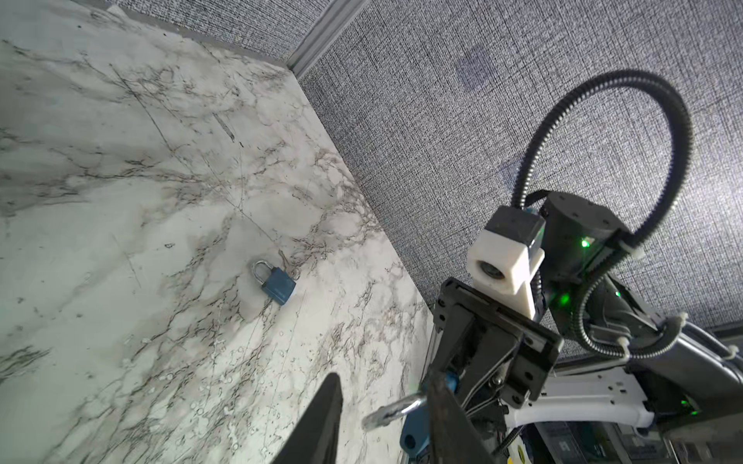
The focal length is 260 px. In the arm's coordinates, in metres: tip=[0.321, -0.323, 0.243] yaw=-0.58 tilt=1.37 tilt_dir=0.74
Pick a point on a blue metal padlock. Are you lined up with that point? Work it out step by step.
Blue metal padlock: at (279, 284)
Where the gripper would land if lowered straight down: (380, 388)
Offset right in the picture ≈ 0.059 m (as if seen from straight overhead; perspective puts the point's pixel left of the landing spot)
Offset up in the picture ≈ 0.173 m
Picture right, in the arm's axes = (cos(yaw), sin(yaw)) = (cos(-0.58), sin(-0.58)) = (0.836, -0.548)
Picture up, in the arm's axes = (-sin(yaw), cos(yaw)) = (0.548, 0.836)
Move = offset right · picture right + offset up · picture up = 0.059 · (0.836, -0.548) + 0.173 · (0.548, 0.836) = (0.144, 0.112) m
Target = tip + move = (0.321, -0.323) + (0.144, 0.112) = (0.465, -0.211) m
Distance to move = √(0.144² + 0.112²) = 0.182 m
Lined up (within 0.02 m)? 0.182 ≥ 0.02, so no
